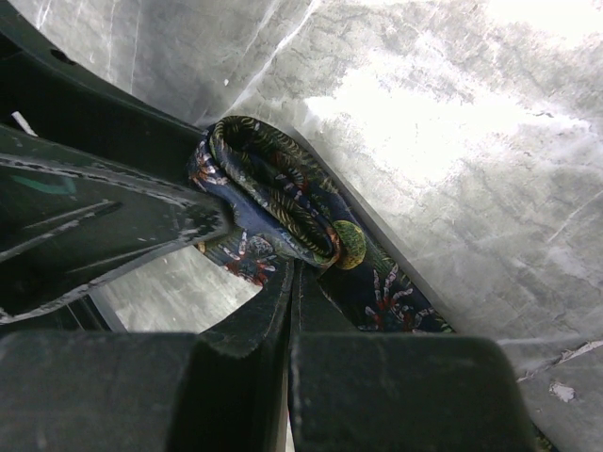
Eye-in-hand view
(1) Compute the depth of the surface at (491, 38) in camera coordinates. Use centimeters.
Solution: It's about 9.6 cm away.
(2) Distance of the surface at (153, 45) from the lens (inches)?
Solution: Looks like 7.0 in.
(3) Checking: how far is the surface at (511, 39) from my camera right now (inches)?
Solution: The surface at (511, 39) sits about 3.7 in away.
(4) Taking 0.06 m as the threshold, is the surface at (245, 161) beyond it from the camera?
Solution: Yes.
